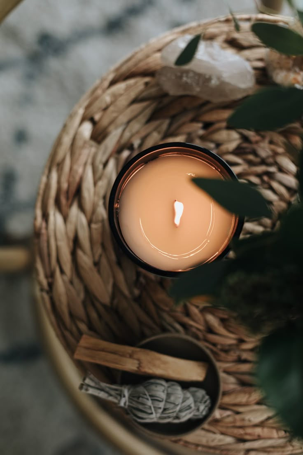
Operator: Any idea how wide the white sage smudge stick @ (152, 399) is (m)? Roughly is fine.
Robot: ~0.03 metres
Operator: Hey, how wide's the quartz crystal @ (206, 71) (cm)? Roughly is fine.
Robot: ~4 centimetres
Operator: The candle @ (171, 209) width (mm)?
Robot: ~85 millimetres
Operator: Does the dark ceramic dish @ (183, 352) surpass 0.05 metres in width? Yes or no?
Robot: yes
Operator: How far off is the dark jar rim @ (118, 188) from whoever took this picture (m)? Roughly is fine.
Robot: ~0.41 metres
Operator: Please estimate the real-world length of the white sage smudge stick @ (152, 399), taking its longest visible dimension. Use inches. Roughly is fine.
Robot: ~4 inches
